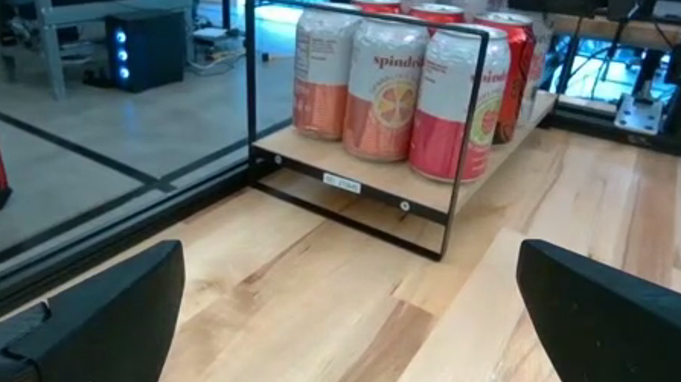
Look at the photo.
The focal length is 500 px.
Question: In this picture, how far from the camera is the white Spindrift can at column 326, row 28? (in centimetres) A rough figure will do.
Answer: 41 centimetres or so.

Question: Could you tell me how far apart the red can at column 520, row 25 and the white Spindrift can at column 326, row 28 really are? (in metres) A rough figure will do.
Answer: Roughly 0.17 metres.

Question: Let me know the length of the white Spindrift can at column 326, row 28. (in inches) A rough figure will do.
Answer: 4 inches or so.

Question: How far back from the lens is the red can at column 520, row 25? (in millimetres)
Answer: Somewhere near 431 millimetres.

